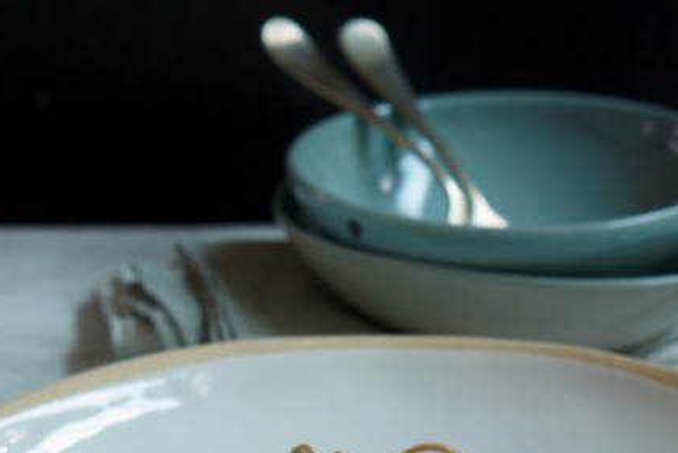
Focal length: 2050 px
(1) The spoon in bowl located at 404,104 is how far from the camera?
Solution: About 102.6 centimeters.
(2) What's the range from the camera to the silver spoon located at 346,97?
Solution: 100.8 centimeters, roughly.
